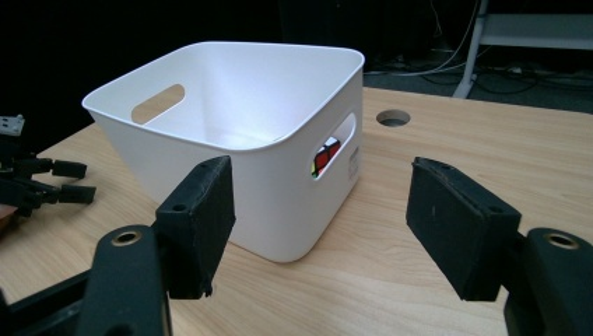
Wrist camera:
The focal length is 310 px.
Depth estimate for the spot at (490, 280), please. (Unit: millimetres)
Around 71 mm.

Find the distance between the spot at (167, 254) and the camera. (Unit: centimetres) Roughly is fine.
Around 7 cm.

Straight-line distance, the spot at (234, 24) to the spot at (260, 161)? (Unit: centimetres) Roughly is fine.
My estimate is 136 cm.

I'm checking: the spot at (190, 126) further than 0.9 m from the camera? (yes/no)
no

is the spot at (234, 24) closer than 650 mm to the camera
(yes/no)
no

